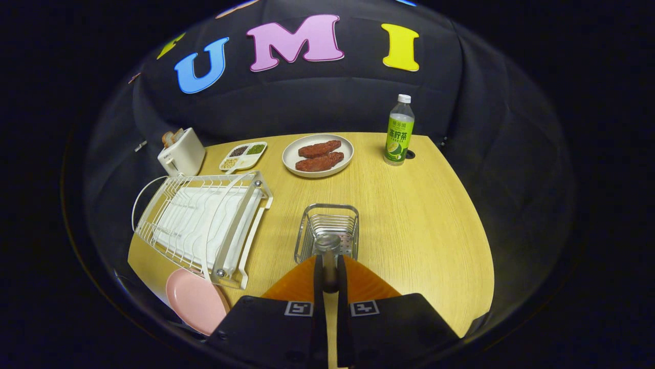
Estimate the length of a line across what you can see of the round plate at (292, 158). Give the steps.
Actual size ~ 19.5 cm
Edges: (282, 155), (352, 155)
Size in the image = 352 - 282 = 70 px
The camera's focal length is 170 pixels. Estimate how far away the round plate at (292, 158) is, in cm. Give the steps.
Depth = focal length * actual size / size in the image = 170 * 19.5 / 70 = 47.4 cm
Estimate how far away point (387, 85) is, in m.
0.49
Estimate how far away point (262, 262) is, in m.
0.25
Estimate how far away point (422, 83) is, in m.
0.47
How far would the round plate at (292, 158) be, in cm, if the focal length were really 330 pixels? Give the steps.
Depth = focal length * actual size / size in the image = 330 * 19.5 / 70 = 91.9 cm
